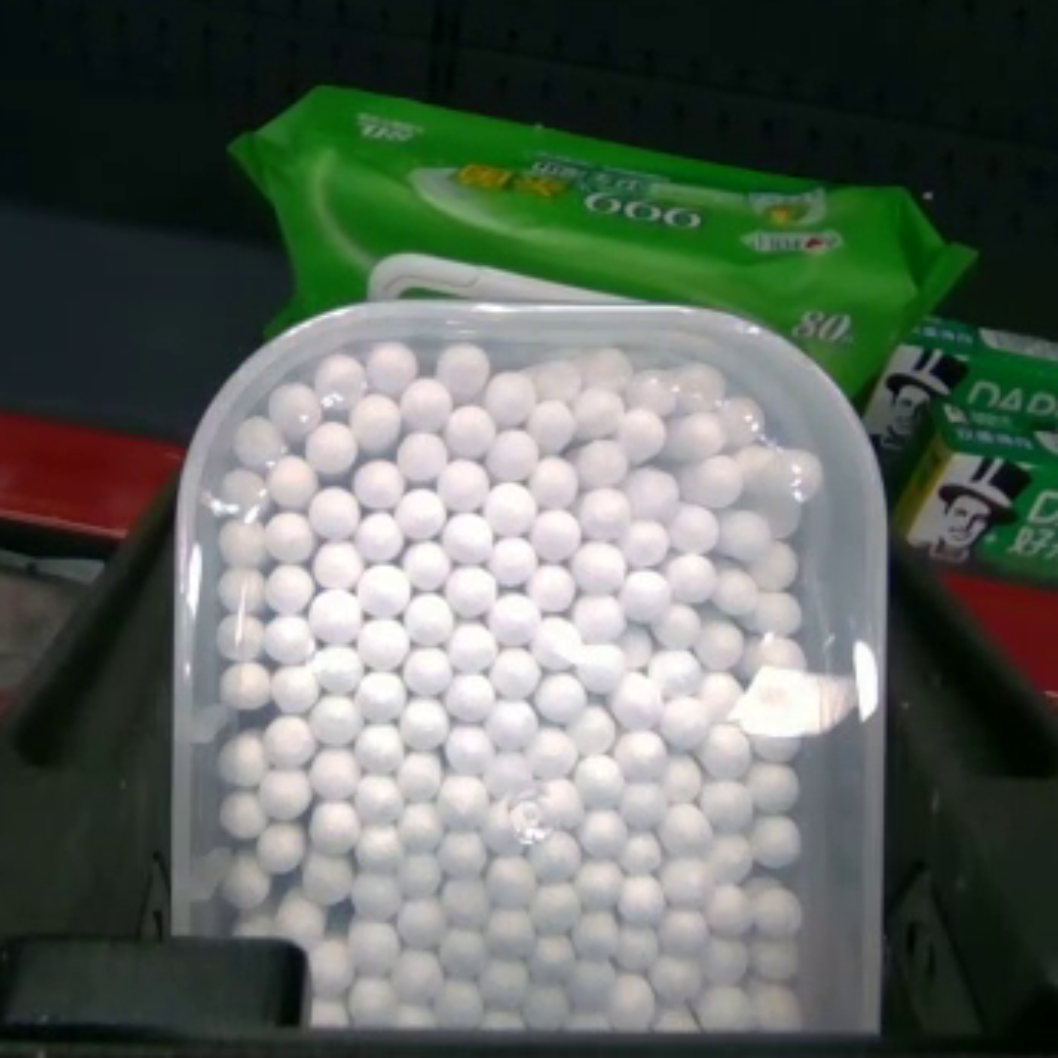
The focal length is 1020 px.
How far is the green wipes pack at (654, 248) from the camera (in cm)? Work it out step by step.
Actual size ≈ 19.4 cm
Opposite edges: (276, 207), (951, 281)
Size in the image = √((951 − 276)² + (281 − 207)²) = 679 px
Distance = focal length × actual size / size in the image = 1020 × 19.4 / 679 = 29.1 cm
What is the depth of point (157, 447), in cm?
35.3
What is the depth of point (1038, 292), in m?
0.574
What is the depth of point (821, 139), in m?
0.550
